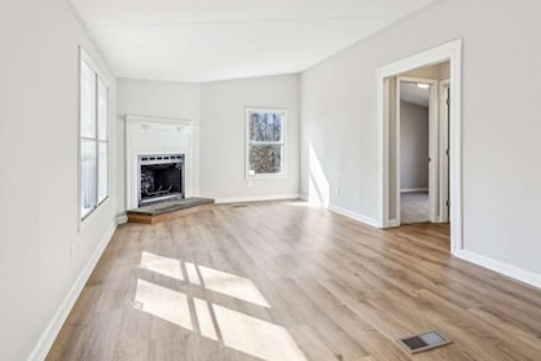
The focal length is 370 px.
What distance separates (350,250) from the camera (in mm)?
3876

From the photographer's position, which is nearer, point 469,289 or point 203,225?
point 469,289

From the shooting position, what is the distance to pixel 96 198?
160 inches

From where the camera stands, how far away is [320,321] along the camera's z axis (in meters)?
2.33

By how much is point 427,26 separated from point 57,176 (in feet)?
11.9

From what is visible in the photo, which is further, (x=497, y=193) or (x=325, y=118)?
(x=325, y=118)

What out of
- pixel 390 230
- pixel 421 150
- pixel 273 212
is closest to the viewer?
pixel 390 230

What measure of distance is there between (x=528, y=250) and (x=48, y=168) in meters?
3.43

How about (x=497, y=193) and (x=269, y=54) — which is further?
(x=269, y=54)

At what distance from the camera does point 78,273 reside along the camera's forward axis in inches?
119

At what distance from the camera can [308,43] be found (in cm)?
496

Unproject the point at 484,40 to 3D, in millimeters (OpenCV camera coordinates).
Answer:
(1894, -1234, 3038)

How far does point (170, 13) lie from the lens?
339cm

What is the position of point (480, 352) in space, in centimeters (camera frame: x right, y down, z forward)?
(110, 90, 188)

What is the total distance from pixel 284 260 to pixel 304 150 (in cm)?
410

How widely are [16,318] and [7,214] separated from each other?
47cm

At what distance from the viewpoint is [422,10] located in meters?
3.76

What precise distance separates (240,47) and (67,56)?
236 cm

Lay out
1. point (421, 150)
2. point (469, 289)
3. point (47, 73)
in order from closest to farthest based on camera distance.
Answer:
point (47, 73), point (469, 289), point (421, 150)

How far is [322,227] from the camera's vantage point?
16.5ft

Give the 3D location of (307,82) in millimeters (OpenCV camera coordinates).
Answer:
(746, -1934, 7117)

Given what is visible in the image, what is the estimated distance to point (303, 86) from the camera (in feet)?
24.2

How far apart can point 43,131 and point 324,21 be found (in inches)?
118
